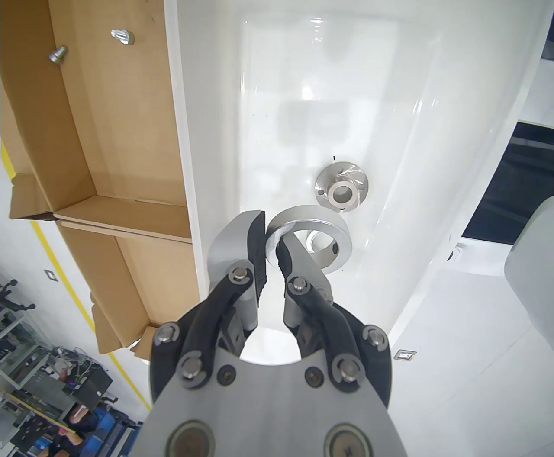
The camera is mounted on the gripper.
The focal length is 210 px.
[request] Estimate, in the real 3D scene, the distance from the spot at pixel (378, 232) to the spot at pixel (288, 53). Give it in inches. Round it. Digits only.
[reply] 8
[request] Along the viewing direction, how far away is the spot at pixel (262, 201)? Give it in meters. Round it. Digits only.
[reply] 0.26
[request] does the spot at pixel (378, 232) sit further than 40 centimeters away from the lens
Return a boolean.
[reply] false
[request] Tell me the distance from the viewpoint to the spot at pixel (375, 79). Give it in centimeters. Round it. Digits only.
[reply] 18
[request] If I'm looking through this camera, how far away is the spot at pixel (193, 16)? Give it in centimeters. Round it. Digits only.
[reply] 13
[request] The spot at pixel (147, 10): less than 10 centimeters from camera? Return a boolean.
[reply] false
